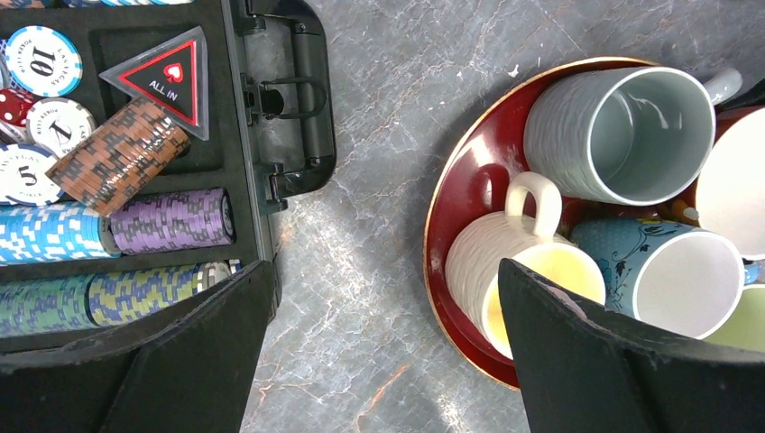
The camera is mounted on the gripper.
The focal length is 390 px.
the blue-patterned cup at 670,265 z-depth (cm): 27
gripper lateral delta to the blue-patterned cup at 670,265 (cm; positive means right): +20
